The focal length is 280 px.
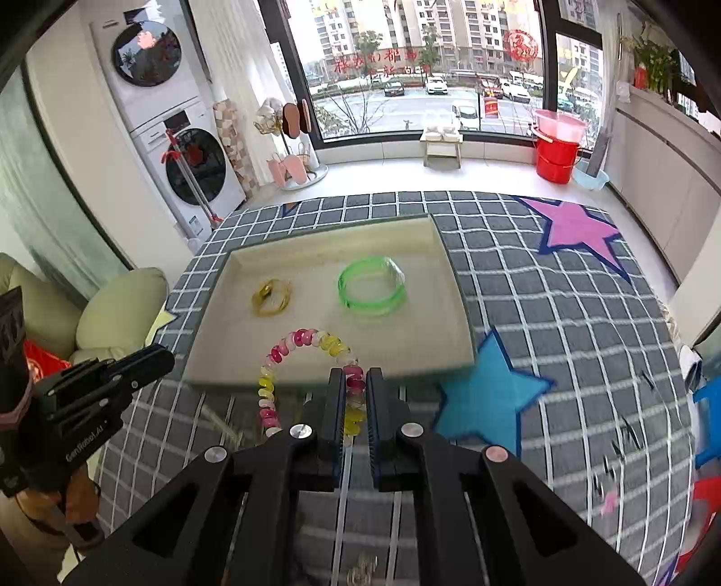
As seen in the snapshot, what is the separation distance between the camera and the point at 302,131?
1.503m

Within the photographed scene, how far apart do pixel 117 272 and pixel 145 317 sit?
392 mm

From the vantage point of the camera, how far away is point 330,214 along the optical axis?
0.429m

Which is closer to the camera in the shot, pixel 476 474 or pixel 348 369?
pixel 476 474

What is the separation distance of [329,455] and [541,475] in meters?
0.203

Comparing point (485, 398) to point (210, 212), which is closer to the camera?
point (485, 398)

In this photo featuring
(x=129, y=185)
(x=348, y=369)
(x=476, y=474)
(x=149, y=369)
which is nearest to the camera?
(x=476, y=474)

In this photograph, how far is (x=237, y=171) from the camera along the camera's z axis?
164.4 cm

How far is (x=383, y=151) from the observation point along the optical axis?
1.755 metres

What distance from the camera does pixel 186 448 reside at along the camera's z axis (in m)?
0.228

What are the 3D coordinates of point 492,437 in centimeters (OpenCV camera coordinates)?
(11.5, 10.7, 18.9)

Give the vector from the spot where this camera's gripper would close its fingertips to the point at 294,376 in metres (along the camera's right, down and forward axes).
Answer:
(-0.057, 0.029, 0.127)

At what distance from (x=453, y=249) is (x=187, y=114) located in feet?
5.562

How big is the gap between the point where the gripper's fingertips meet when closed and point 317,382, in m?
0.098

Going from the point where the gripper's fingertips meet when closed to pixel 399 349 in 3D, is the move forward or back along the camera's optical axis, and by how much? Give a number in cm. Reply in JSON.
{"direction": "forward", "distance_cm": 12.6}

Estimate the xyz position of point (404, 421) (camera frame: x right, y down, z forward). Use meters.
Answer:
(0.017, 0.037, 0.084)

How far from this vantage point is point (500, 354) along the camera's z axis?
0.232 metres

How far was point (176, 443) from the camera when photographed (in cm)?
23.3

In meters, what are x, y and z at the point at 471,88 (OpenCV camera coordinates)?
(0.788, -1.460, 1.281)

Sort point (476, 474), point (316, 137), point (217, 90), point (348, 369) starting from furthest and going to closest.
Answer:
point (316, 137) → point (217, 90) → point (348, 369) → point (476, 474)

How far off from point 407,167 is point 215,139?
50.56 inches

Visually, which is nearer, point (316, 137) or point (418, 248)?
point (418, 248)

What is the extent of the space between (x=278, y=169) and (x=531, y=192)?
1.605 meters

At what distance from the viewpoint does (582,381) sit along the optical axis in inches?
7.48

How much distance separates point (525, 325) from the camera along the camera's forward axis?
0.798 feet

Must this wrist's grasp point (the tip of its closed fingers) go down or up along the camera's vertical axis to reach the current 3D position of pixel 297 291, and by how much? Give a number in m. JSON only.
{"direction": "up", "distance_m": 0.056}

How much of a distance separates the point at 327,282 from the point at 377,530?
26.6 centimetres
